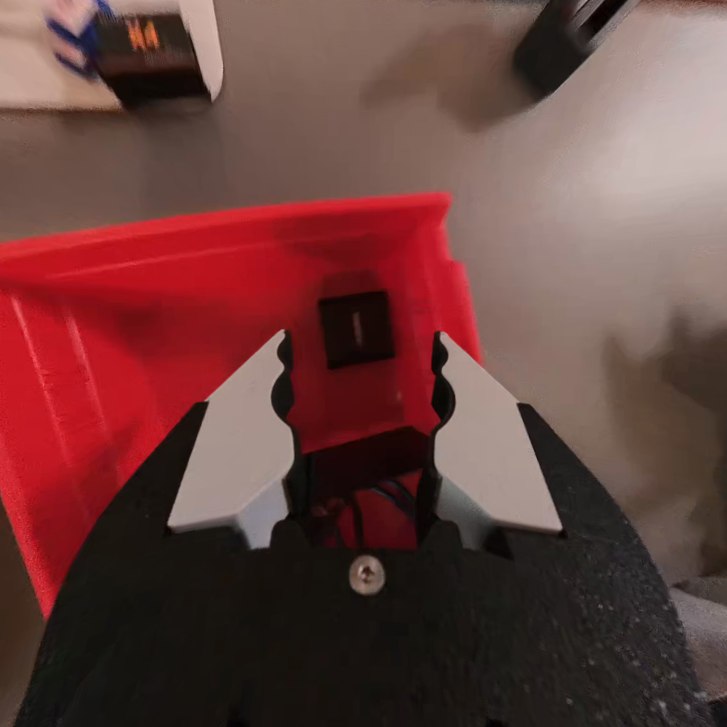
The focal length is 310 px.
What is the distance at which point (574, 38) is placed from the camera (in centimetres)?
21.7

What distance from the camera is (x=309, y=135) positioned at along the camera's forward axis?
0.232 meters

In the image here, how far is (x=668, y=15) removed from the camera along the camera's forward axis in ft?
0.938

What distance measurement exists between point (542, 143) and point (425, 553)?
0.347 metres

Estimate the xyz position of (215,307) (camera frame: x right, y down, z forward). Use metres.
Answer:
(-0.109, -0.041, 0.224)

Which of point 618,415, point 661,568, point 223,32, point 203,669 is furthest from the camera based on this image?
point 661,568

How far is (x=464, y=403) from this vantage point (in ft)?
0.298

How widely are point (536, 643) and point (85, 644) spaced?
6.6cm

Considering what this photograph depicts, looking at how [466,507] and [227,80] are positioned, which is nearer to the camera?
[466,507]

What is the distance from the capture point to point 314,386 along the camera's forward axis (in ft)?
0.790

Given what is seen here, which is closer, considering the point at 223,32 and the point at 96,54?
the point at 96,54

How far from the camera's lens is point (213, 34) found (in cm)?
21.2

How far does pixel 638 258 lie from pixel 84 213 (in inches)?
18.28

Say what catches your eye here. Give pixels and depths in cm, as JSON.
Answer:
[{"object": "black box", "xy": [356, 328], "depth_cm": 22.7}, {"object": "red bin", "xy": [157, 314], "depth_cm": 21.6}]

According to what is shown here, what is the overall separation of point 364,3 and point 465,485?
34.6 centimetres

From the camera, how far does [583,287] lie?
11.29 inches

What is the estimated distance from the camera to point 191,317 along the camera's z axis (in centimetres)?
22.1

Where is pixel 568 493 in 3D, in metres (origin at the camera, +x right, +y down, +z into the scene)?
(0.045, 0.028, 0.067)
